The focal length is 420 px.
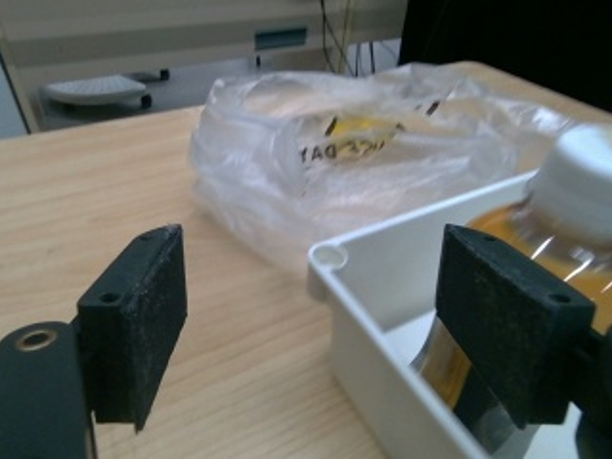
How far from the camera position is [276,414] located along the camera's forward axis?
0.220 m

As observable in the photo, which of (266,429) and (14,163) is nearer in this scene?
(266,429)

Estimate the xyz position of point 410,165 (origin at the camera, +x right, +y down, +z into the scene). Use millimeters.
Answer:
(59, -37, 244)

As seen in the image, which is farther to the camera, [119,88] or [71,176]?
[119,88]

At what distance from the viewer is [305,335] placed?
26.0 cm

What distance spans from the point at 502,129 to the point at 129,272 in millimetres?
385

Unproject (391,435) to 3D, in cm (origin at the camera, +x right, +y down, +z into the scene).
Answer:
(3.9, 9.6, 19.7)

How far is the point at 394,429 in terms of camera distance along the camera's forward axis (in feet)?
0.625

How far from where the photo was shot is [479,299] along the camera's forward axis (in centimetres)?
8.7

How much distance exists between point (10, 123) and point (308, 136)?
4.128 feet

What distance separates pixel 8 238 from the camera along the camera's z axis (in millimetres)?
302

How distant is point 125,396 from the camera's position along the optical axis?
69mm

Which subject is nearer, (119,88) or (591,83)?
(591,83)

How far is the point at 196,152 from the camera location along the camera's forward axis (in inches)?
10.74

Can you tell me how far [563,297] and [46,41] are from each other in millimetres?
1466

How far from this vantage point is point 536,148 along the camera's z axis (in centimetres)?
36.7

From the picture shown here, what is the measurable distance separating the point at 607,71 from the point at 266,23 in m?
1.054

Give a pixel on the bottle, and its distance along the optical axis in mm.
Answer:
(599, 230), 113 mm
